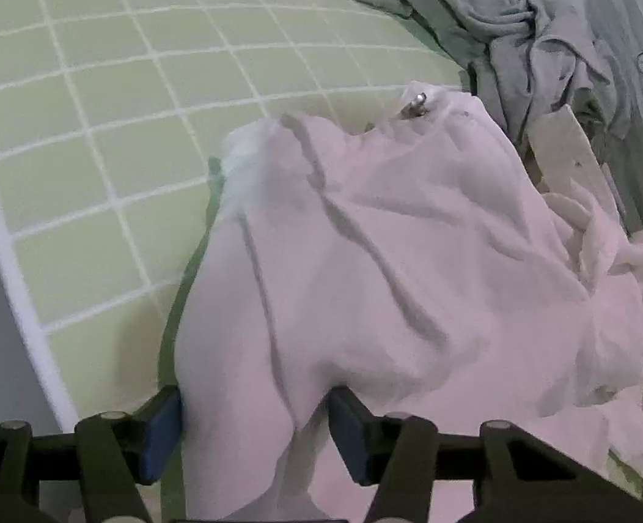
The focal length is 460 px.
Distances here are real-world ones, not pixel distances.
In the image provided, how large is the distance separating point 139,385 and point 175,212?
0.072 metres

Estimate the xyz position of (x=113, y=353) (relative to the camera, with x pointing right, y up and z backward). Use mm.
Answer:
(-75, -34, -152)

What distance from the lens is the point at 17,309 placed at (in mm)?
137

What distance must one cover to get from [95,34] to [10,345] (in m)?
0.156

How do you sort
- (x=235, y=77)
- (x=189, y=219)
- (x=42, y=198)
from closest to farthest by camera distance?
1. (x=42, y=198)
2. (x=189, y=219)
3. (x=235, y=77)

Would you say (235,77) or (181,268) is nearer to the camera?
(181,268)

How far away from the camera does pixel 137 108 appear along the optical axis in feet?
0.619

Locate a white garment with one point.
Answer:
(399, 265)

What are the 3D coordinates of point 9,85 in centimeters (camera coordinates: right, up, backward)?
(-13.4, 8.1, -15.8)

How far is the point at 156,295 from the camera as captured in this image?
16.8 centimetres

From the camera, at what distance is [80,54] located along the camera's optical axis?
0.182 metres

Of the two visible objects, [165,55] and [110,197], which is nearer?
[110,197]

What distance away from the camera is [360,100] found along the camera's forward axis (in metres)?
0.274

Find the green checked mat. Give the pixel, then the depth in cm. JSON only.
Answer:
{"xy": [112, 101], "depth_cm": 18.3}

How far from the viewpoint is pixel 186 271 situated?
17.8 centimetres

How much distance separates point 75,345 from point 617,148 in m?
0.635

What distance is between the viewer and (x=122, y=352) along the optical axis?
0.506 feet

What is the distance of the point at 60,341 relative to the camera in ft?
0.468

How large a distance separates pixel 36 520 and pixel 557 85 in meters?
0.432
